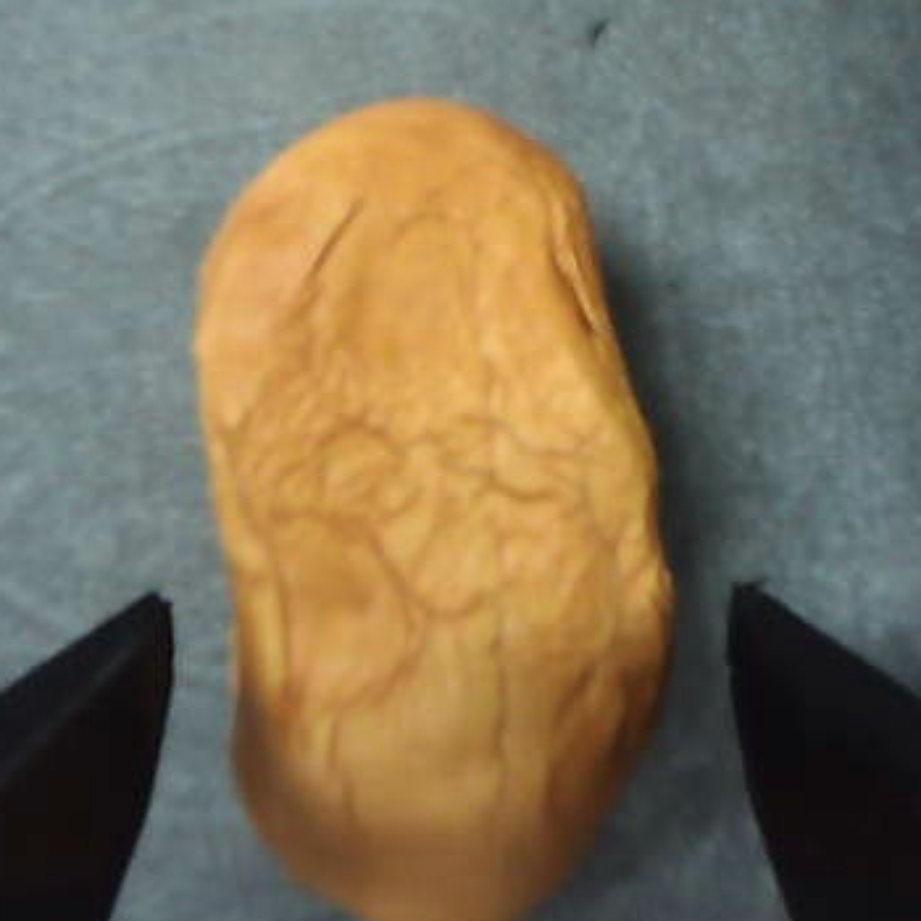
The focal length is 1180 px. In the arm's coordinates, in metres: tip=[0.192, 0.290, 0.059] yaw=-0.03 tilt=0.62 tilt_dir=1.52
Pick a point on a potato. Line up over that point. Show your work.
Potato: pixel (430, 440)
Going straight down, the gripper lands at: (456, 631)
Offset right in the picture ≈ -0.004 m
Offset up in the picture ≈ 0.018 m
Picture right, in the arm's axes = (cos(yaw), sin(yaw)) = (cos(-0.03), sin(-0.03)) = (1.000, -0.030)
Picture up, in the arm's axes = (-sin(yaw), cos(yaw)) = (0.030, 1.000)
Move = offset right × picture right + offset up × picture up = -0.004 × (1.000, -0.030) + 0.018 × (0.030, 1.000) = (-0.003, 0.018) m
New position = tip + move = (0.192, 0.290) + (-0.003, 0.018) = (0.189, 0.308) m
Length of the move = √((-0.003)² + 0.018²) = 0.018 m
Lined up before moving (within 0.02 m)? 0.018 < 0.02, so yes
